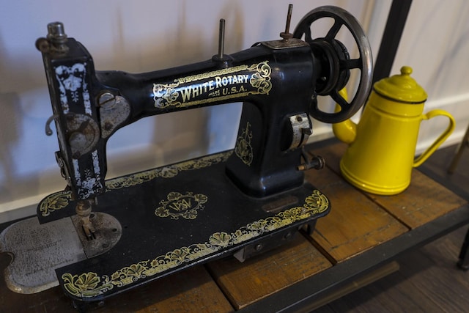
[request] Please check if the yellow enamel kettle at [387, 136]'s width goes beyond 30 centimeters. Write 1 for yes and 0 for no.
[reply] 0
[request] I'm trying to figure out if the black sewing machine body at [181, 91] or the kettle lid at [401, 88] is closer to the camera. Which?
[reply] The black sewing machine body.
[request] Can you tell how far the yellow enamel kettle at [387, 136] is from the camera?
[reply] Approximately 105.2 centimeters.
